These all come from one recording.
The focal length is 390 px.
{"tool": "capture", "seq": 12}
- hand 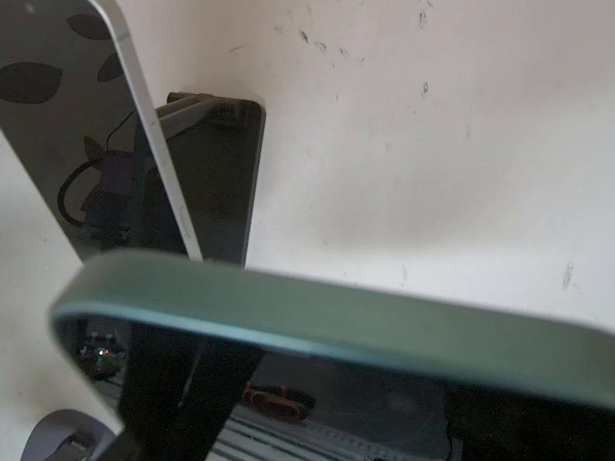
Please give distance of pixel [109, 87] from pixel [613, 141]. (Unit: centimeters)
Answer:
28.0
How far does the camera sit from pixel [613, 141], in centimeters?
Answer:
23.1
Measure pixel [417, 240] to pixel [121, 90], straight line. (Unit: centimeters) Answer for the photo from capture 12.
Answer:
19.0
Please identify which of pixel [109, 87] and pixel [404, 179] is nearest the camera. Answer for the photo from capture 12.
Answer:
pixel [109, 87]
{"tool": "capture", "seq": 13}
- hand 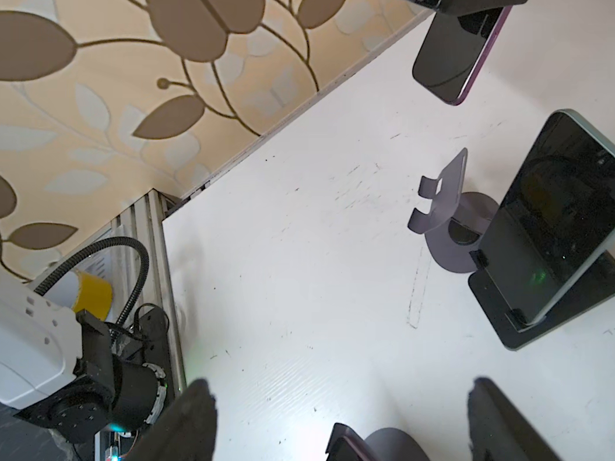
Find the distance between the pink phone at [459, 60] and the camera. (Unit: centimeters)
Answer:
27.3
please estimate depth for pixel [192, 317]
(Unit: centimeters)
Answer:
52.7
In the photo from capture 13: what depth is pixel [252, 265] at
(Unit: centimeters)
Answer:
51.3
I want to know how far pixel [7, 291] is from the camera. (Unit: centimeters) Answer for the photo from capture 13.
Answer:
33.5
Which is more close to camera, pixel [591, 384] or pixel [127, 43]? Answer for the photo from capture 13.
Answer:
pixel [591, 384]
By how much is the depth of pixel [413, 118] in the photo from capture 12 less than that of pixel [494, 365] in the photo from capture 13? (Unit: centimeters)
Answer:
8.6
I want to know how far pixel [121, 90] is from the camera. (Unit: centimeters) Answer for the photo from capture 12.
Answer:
13.8
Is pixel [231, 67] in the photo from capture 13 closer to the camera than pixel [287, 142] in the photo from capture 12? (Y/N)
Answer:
N
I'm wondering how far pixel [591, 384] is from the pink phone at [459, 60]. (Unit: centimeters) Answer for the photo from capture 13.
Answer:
25.3
